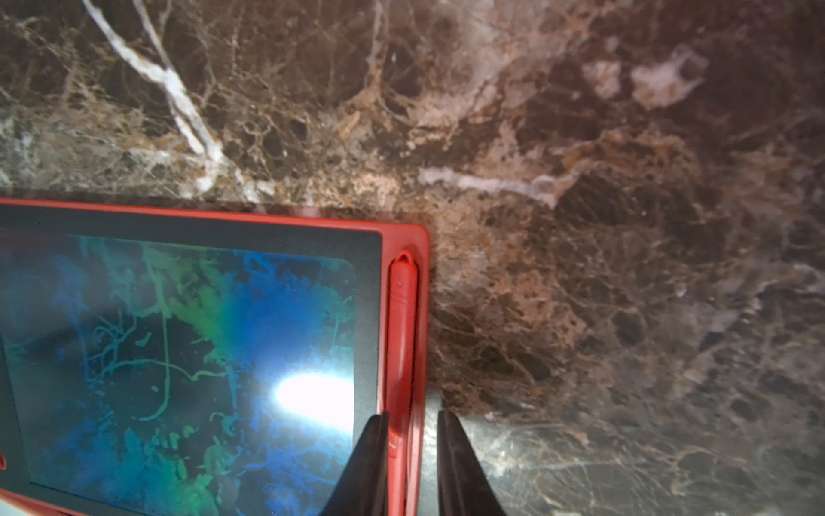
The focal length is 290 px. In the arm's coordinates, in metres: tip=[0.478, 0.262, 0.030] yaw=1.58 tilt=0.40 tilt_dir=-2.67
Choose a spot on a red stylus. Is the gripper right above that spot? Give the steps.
Red stylus: pixel (400, 340)
Spot straight below the gripper: (412, 420)
Offset right in the image: about -0.005 m
Offset up in the image: about 0.027 m
Image right, in the arm's axes = (cos(yaw), sin(yaw)) = (cos(1.58), sin(1.58)) = (-0.009, 1.000)
Image up, in the arm's axes = (-sin(yaw), cos(yaw)) = (-1.000, -0.009)
Move = offset right * image right + offset up * image up = -0.005 * (-0.009, 1.000) + 0.027 * (-1.000, -0.009) = (-0.027, -0.005) m
Goal = tip + move = (0.478, 0.262) + (-0.027, -0.005) = (0.451, 0.257) m
Distance to move = sqrt((-0.027)^2 + (-0.005)^2) = 0.027 m
Lined up (within 0.02 m)? 0.027 >= 0.02, so no
